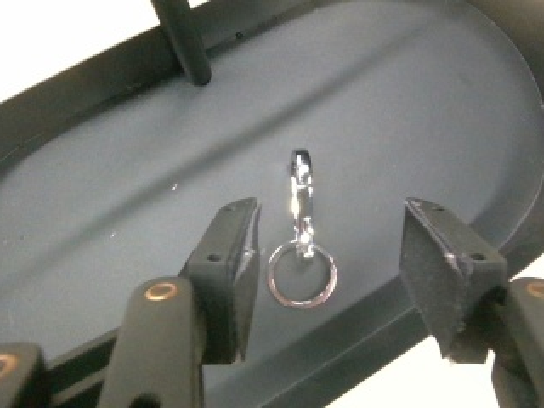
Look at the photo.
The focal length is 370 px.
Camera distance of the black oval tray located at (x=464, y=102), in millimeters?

Maybe 174 mm.

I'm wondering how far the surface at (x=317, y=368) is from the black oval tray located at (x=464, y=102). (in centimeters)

They're about 14.3 cm apart.

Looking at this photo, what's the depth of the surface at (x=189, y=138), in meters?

Its depth is about 0.168 m.

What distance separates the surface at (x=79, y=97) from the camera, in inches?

6.2 in from the camera.

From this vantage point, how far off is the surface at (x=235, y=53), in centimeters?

Approximately 17.3 cm.

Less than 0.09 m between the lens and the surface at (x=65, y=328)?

No

